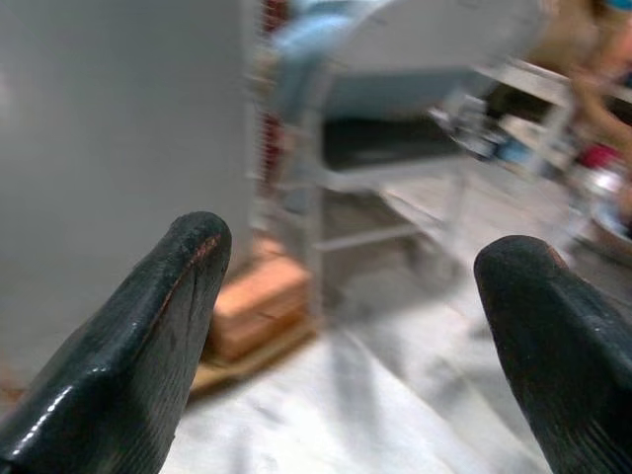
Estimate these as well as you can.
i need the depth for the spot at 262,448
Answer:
0.767 m
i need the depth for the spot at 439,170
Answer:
0.900 m
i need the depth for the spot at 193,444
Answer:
0.762 m
